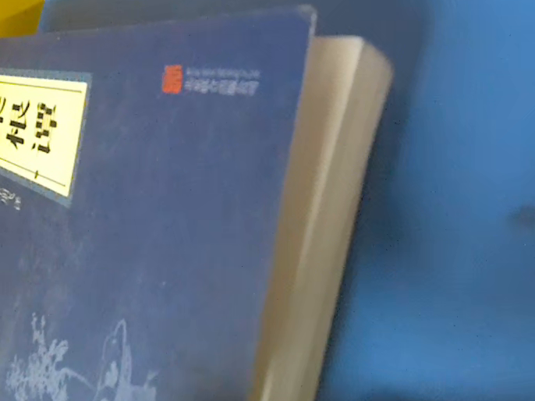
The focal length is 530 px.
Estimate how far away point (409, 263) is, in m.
0.102
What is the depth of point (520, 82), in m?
0.094
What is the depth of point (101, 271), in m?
0.125
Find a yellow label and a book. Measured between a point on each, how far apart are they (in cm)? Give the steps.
Yellow label: at (27, 110), depth ~ 17.3 cm
Book: at (131, 282), depth ~ 11.5 cm
Offset across the image ~ 6.1 cm
Depth offset = 17.3 - 11.5 = 5.8 cm
Distance = sqrt(offset across the image**2 + depth offset**2) = sqrt(6.1**2 + 5.8**2) = 8.4 cm
